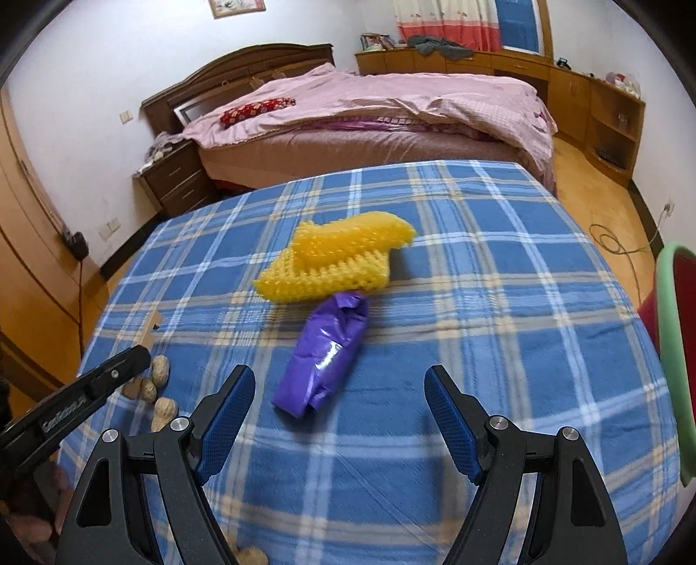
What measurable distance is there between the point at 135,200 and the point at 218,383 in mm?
2022

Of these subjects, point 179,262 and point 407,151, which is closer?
point 179,262

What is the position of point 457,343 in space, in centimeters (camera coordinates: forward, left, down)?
(14.3, -6.6, 2.6)

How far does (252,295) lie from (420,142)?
0.690 m

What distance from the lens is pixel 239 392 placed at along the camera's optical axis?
0.323 ft

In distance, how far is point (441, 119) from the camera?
22.86 inches

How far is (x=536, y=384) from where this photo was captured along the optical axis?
114 mm

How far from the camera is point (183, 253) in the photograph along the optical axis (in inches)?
10.97

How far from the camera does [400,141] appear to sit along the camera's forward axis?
2.247 feet

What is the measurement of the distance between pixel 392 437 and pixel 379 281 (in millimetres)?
83

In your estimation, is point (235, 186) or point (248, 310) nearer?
point (248, 310)

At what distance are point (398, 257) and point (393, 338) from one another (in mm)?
70

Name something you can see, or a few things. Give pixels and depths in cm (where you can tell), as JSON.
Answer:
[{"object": "yellow foam net", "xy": [340, 256]}, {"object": "red bin", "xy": [672, 343]}, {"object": "purple bag", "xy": [327, 351], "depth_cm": 13.6}]

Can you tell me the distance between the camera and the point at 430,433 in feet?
0.380

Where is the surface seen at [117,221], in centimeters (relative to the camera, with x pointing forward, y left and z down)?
(135.8, 159.4, -54.5)

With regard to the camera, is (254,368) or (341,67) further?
(341,67)

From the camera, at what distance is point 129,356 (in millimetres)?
139

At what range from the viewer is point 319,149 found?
2.844ft
